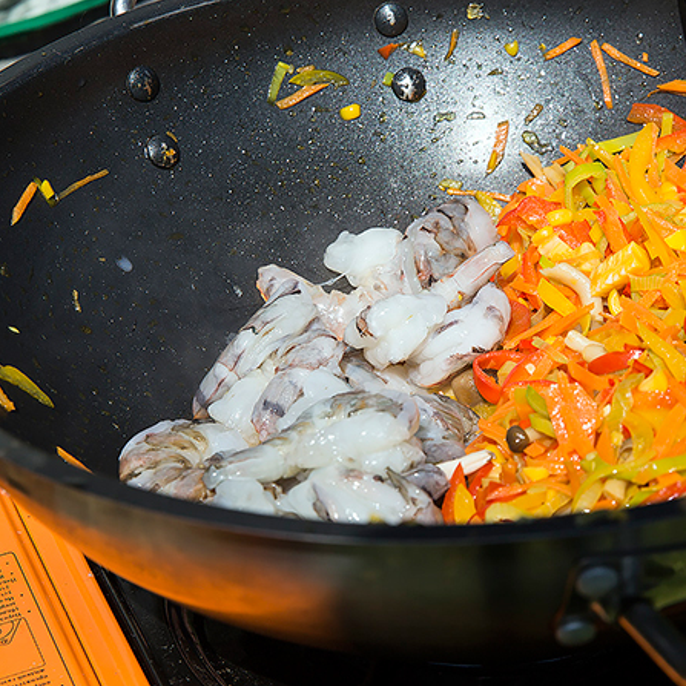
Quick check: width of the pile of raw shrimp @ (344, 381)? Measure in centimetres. About 12.0 centimetres, judging by the image.
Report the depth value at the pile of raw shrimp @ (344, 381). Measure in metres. Looks like 0.411 metres.
